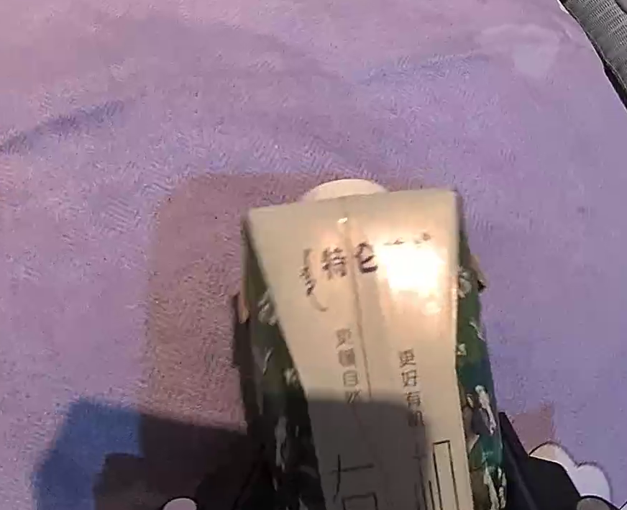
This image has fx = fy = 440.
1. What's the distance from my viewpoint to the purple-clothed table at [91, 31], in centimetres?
~15.3 centimetres
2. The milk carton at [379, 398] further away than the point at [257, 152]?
nope
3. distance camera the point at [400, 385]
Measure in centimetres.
~7.5 centimetres
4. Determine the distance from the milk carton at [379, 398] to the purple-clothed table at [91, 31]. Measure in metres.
~0.181 metres
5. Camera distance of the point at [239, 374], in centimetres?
~13.0 centimetres
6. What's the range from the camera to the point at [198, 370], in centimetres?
~12.6 centimetres
